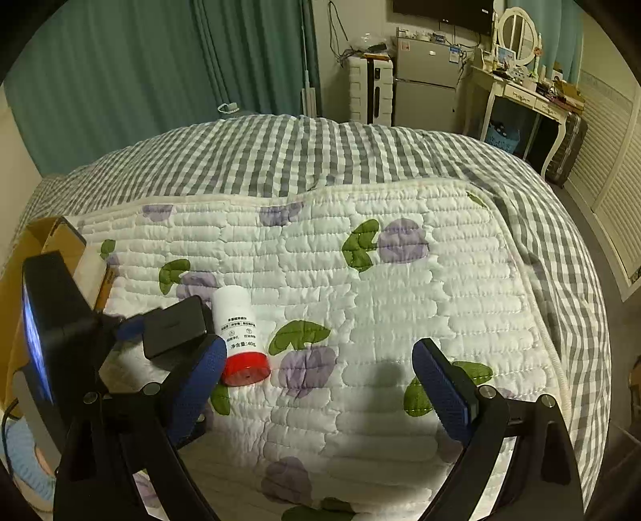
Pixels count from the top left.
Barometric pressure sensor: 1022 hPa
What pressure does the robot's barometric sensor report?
The barometric sensor reports 1022 hPa.

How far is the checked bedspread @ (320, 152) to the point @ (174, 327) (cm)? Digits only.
25.1

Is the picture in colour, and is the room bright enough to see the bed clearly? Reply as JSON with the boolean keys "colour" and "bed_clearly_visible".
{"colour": true, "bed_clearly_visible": true}

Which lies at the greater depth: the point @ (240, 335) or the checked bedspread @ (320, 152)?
checked bedspread

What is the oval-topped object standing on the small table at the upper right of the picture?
It is a mirror with a pale frame.

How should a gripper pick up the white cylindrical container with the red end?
Grip gently around its sides

